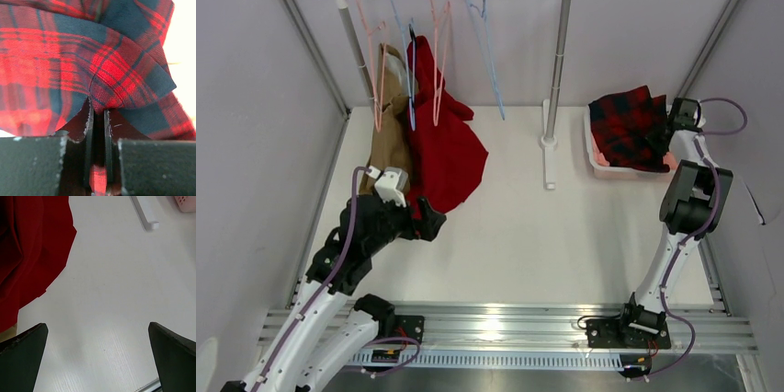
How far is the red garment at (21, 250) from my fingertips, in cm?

Measured at the fingertips, my distance to the red garment at (21, 250) is 12.6 centimeters.

